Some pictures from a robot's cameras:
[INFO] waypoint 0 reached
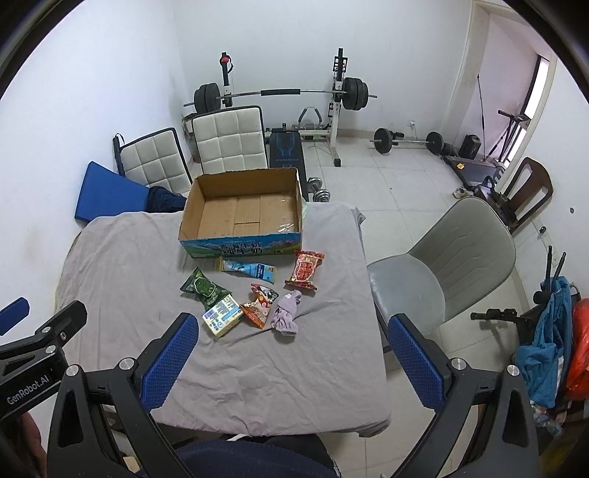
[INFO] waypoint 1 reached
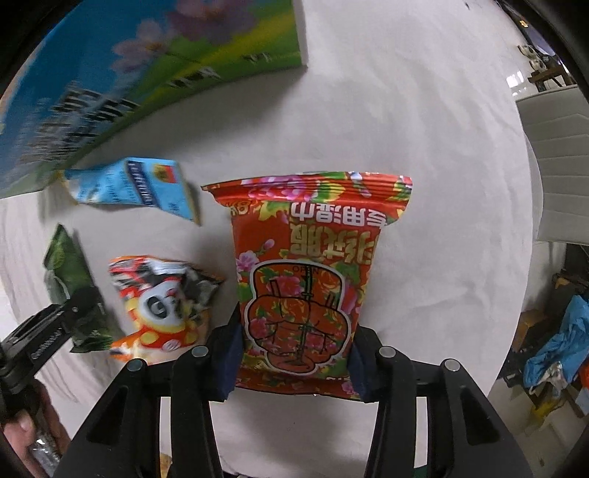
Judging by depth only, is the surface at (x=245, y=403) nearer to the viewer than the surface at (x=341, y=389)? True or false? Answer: false
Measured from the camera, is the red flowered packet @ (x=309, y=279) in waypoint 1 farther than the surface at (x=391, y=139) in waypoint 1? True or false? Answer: false
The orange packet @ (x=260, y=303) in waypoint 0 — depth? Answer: 0.507 meters
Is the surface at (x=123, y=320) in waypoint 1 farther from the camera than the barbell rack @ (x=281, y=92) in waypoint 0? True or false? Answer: false
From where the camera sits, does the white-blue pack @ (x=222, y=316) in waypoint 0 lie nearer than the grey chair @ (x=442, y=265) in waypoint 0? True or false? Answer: true
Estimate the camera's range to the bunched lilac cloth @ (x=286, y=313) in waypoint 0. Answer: 0.494 meters
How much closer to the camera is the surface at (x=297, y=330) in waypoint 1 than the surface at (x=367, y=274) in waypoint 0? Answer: 0.503 meters
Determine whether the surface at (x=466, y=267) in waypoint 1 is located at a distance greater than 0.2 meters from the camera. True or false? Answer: false
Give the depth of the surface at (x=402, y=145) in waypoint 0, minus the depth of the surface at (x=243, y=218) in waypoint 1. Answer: 2.151 meters
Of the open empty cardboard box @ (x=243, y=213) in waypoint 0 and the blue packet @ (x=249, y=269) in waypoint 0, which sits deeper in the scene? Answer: the open empty cardboard box
